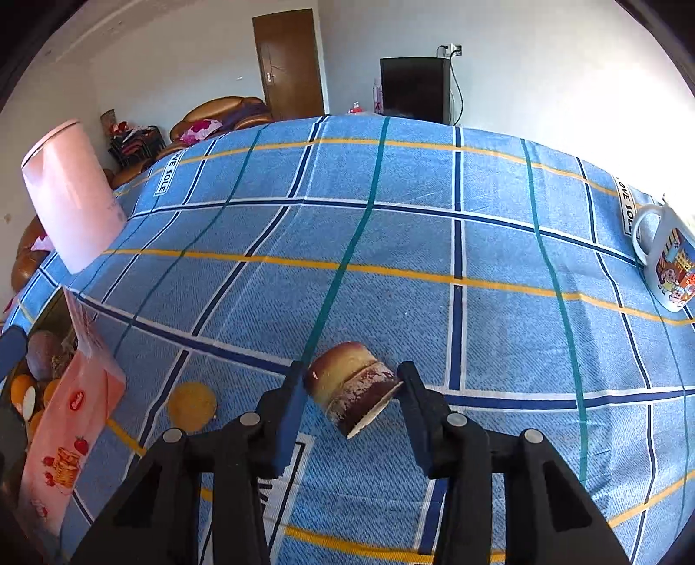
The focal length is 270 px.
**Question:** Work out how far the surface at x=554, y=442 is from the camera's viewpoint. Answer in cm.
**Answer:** Roughly 8.7cm

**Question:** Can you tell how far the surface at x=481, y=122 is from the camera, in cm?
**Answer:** Roughly 103.6cm

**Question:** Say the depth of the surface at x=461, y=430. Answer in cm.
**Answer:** Roughly 7.1cm

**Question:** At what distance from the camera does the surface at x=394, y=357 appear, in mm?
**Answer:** Roughly 133mm

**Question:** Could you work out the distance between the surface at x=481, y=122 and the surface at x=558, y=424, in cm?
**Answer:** Roughly 147.7cm

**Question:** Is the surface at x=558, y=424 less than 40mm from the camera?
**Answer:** Nope

